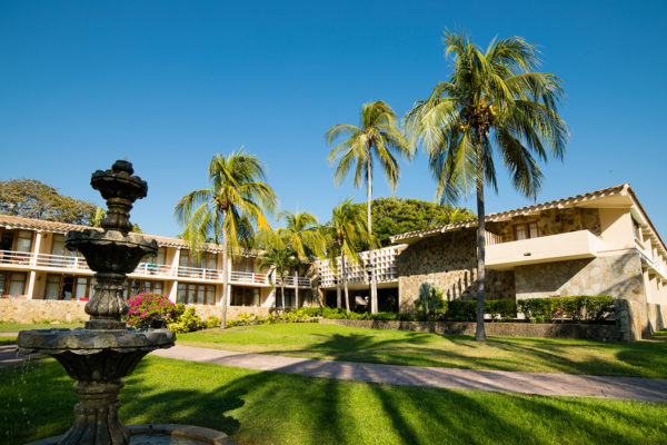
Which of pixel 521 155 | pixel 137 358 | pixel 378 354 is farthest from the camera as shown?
pixel 521 155

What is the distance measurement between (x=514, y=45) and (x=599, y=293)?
9925mm

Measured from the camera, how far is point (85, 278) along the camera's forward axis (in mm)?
25875

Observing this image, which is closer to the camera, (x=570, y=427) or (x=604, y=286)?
(x=570, y=427)

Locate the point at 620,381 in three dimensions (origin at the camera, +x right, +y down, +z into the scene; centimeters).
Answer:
(477, 263, 640)

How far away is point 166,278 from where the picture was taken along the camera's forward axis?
2745 centimetres

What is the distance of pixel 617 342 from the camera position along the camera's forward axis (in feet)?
37.9

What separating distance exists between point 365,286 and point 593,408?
84.1ft

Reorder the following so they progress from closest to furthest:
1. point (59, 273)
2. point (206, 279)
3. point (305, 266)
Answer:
point (59, 273) → point (206, 279) → point (305, 266)

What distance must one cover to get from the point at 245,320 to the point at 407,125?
638 inches

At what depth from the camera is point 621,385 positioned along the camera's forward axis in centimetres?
603

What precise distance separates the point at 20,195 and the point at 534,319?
128 feet

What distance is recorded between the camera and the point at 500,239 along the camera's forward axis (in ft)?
62.4

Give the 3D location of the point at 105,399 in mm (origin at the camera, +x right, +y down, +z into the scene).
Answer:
(-1949, 1513, 3291)

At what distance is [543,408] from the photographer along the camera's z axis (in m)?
4.54

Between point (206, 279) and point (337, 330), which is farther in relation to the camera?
point (206, 279)

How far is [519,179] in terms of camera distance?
13.0 meters

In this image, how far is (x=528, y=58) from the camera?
38.4 ft

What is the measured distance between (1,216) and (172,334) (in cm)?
2672

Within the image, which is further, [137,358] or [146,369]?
[146,369]

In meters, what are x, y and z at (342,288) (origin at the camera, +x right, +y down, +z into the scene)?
(0.82, 5.71, 33.28)

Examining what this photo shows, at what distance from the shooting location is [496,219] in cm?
1772

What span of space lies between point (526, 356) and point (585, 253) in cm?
777
